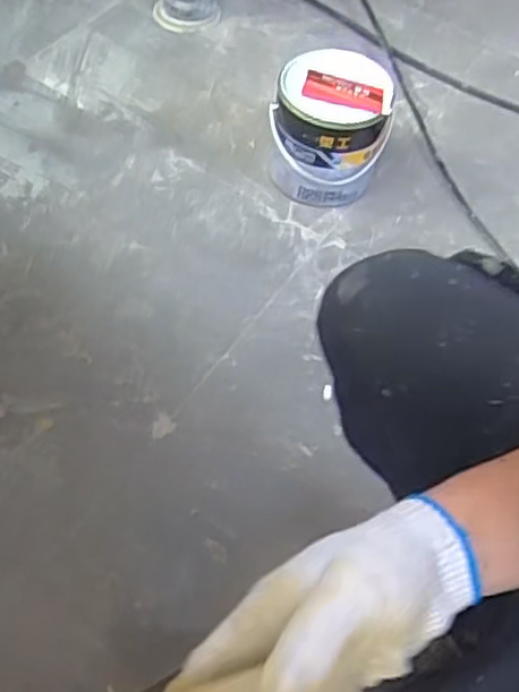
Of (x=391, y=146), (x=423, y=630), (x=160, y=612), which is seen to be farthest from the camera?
(x=391, y=146)

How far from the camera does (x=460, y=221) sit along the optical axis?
3.580 feet

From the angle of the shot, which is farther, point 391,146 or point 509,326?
point 391,146

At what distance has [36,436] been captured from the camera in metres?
0.865

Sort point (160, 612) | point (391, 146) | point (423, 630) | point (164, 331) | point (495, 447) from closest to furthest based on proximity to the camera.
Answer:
point (423, 630) < point (495, 447) < point (160, 612) < point (164, 331) < point (391, 146)

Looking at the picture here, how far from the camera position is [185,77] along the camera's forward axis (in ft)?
4.163

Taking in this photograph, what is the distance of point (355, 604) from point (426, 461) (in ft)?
0.737

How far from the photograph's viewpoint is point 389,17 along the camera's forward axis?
1.364m

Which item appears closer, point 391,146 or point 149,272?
point 149,272

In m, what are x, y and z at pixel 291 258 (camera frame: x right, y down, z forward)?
(0.045, -0.123, 1.044)

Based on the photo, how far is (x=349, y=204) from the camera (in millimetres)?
1105

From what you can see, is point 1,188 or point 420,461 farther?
point 1,188

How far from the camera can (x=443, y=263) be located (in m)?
0.591

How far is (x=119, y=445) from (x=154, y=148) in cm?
50.7

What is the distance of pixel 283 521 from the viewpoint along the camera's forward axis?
0.849 meters

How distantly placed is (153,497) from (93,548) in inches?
3.33

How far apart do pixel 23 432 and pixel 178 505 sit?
20.3 centimetres

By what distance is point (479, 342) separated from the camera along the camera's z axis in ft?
1.789

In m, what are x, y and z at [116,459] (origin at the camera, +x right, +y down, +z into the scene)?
(-0.166, 0.130, 0.861)

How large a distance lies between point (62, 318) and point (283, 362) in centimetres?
29.2

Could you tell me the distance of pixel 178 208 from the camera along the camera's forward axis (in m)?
1.088

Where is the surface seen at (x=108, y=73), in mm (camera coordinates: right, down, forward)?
(-255, -461, 1234)

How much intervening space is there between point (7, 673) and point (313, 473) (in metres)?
0.385
